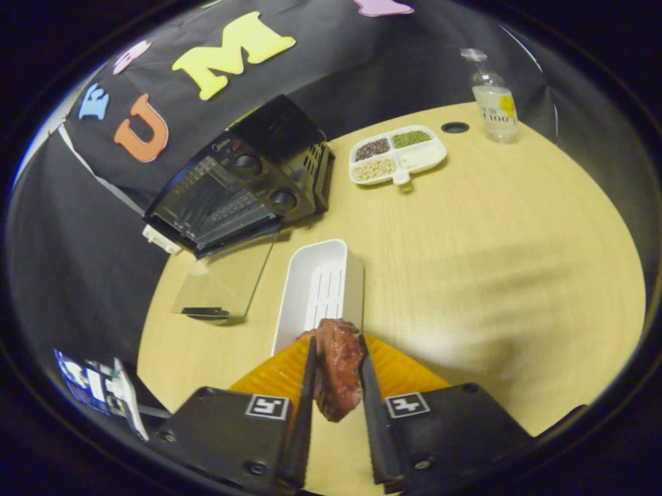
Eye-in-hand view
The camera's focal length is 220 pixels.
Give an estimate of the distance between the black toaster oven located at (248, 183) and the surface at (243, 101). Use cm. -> Approx. 47.6 cm.
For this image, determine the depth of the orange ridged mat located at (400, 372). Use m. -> Approx. 0.088 m.
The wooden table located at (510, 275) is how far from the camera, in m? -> Approx. 0.157 m.
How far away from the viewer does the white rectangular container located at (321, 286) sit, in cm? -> Approx. 25.4 cm.
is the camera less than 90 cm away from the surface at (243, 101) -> Yes.
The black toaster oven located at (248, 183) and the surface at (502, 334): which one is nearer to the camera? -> The surface at (502, 334).
